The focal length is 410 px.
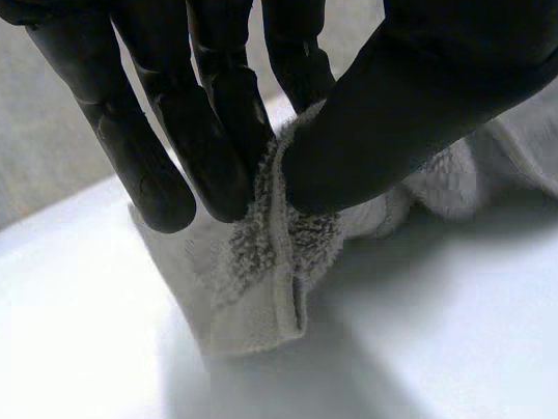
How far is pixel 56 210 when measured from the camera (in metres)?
0.619

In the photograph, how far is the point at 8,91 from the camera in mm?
588

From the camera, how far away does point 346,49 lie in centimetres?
74.2

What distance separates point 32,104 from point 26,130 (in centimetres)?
4.0

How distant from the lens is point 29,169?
62.8cm

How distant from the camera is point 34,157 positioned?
62.5 cm

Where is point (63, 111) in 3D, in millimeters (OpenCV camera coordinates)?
(-327, -149, 619)

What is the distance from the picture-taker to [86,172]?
2.154 ft

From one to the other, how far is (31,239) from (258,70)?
43.7 cm

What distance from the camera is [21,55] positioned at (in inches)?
22.81

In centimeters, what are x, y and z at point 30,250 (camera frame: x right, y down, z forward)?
(-31.2, 5.2, 50.6)

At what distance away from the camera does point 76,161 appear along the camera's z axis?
64.7 cm

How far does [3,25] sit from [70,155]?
0.623ft

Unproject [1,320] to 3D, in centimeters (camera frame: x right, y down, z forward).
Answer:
(-24.9, 10.0, 35.7)

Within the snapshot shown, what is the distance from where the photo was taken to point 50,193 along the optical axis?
648 mm
